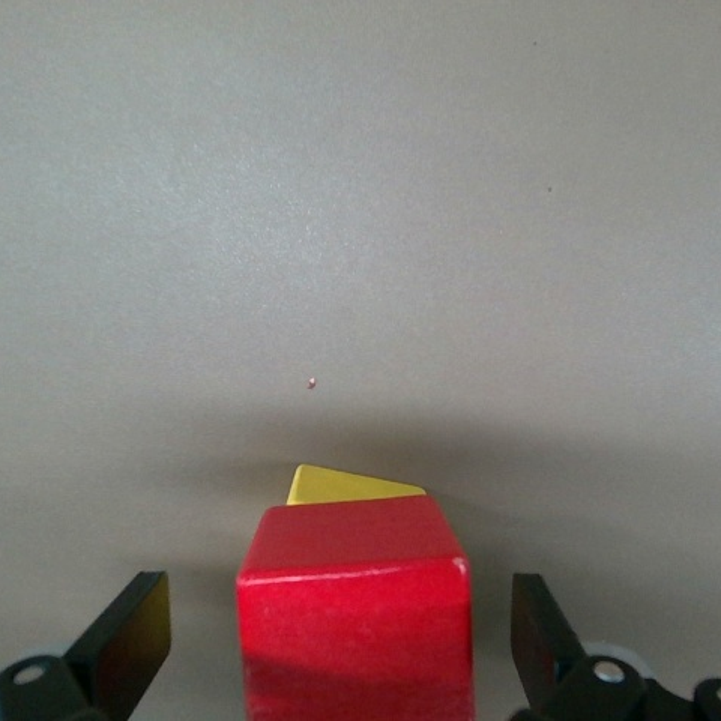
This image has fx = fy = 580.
Fingertips to the red block: how far? Use inches. Digits only.
Answer:
1.6
